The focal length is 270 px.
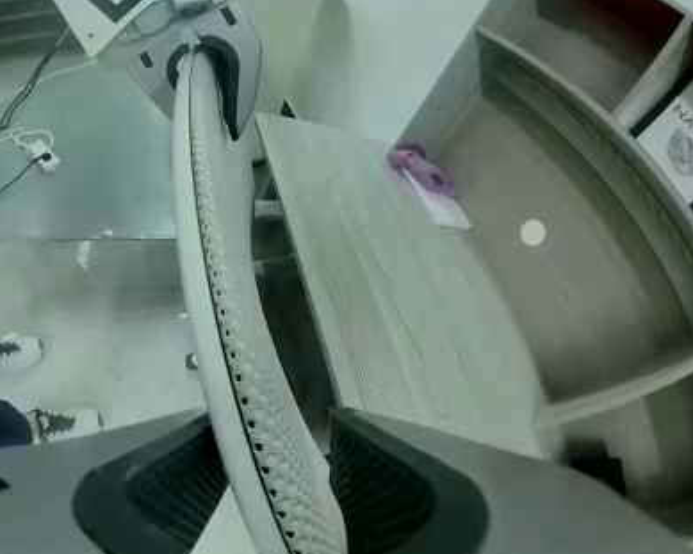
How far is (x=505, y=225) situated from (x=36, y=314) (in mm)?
1419

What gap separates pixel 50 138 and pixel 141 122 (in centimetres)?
41.5

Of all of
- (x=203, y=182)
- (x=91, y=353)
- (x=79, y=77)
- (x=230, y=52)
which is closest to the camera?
(x=203, y=182)

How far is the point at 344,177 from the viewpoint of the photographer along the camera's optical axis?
1.592 ft

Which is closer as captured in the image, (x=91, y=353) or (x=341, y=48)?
(x=91, y=353)

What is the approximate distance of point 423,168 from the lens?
571 mm

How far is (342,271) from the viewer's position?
1.163 feet

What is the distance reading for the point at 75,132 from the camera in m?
0.671

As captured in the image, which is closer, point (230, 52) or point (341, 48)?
point (230, 52)

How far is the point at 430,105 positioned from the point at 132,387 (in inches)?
44.93

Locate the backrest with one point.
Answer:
(230, 310)

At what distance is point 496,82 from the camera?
0.510 meters

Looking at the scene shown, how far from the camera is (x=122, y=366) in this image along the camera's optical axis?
65.4 centimetres

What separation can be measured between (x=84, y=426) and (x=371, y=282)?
880 mm

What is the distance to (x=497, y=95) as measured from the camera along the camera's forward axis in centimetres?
51.5

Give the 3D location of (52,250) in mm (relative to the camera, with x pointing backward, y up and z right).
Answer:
(-506, 82, -878)

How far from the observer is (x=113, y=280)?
0.722m

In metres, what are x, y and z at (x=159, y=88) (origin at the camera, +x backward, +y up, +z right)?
(-0.141, 0.143, -0.131)
